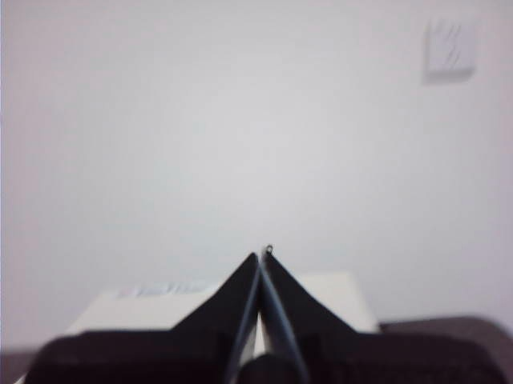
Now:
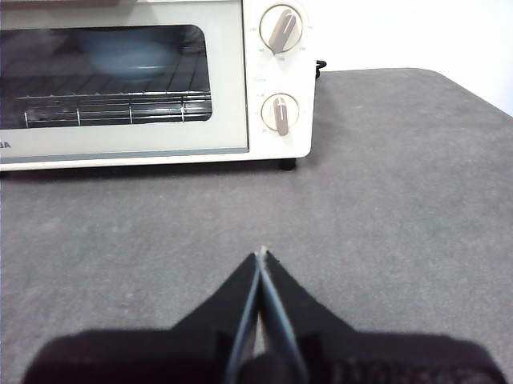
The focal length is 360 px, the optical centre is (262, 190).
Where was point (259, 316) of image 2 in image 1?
on the gripper
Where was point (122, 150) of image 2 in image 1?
out of view
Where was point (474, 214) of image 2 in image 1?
out of view
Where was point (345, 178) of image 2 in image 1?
out of view
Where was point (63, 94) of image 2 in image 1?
out of view
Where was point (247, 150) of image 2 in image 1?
out of view
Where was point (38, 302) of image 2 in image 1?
out of view
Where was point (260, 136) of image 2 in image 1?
out of view
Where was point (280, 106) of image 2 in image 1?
out of view
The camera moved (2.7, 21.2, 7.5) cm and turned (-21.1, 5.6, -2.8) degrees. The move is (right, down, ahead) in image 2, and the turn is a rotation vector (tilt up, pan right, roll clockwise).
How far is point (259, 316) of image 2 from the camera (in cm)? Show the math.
Same point in image 1: it moves with the camera, so can't triangulate
Estimated depth ≈ 12.1 cm
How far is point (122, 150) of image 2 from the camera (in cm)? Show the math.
Same point in image 1: out of view, so can't triangulate
Estimated depth ≈ 36.0 cm
